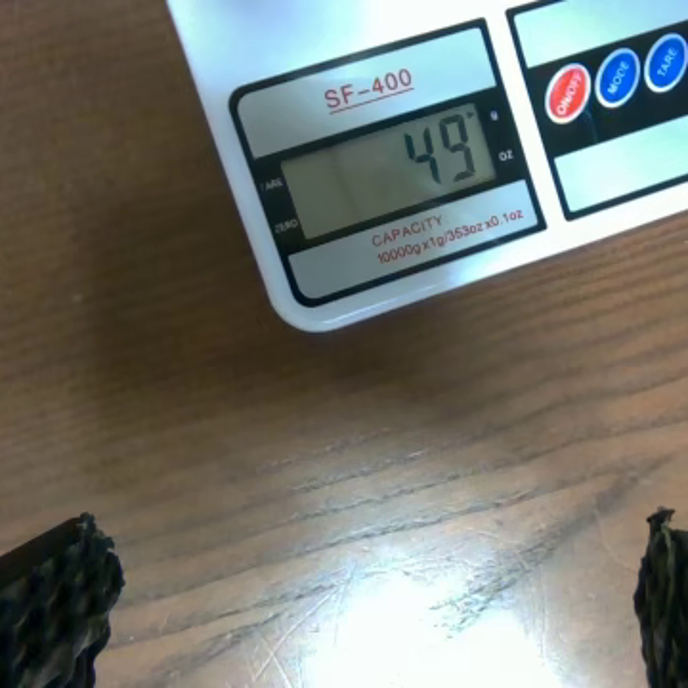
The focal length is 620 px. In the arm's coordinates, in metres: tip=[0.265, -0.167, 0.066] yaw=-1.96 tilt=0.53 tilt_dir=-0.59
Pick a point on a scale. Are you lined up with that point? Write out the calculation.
Scale: at (451, 136)
Where the gripper would land: (348, 488)
Gap right in the image ≈ 0.023 m
Gap up in the image ≈ 0.088 m
Image right, in the arm's axes = (cos(yaw), sin(yaw)) = (cos(-1.96), sin(-1.96)) = (-0.379, -0.925)
Image up, in the arm's axes = (-sin(yaw), cos(yaw)) = (0.925, -0.379)
Move = gap right × image right + gap up × image up = 0.023 × (-0.379, -0.925) + 0.088 × (0.925, -0.379) = (0.073, -0.055) m
New position = tip + move = (0.265, -0.167) + (0.073, -0.055) = (0.338, -0.222) m
Distance to move = √(0.073² + (-0.055)²) = 0.091 m
Lined up (within 0.02 m)? 0.091 ≥ 0.02, so no
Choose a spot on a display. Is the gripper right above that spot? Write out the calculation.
Display: at (419, 161)
Where the gripper would land: (348, 488)
Gap right in the image ≈ 0.015 m
Gap up in the image ≈ 0.082 m
Image right, in the arm's axes = (cos(yaw), sin(yaw)) = (cos(-1.96), sin(-1.96)) = (-0.379, -0.925)
Image up, in the arm's axes = (-sin(yaw), cos(yaw)) = (0.925, -0.379)
Move = gap right × image right + gap up × image up = 0.015 × (-0.379, -0.925) + 0.082 × (0.925, -0.379) = (0.070, -0.045) m
New position = tip + move = (0.265, -0.167) + (0.070, -0.045) = (0.335, -0.212) m
Distance to move = √(0.070² + (-0.045)²) = 0.083 m
Lined up (within 0.02 m)? 0.083 ≥ 0.02, so no
